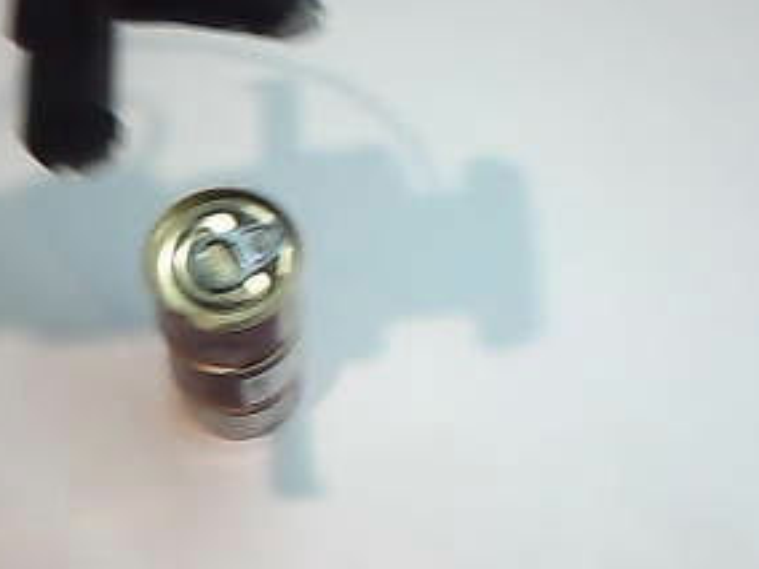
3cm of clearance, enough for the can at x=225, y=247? no
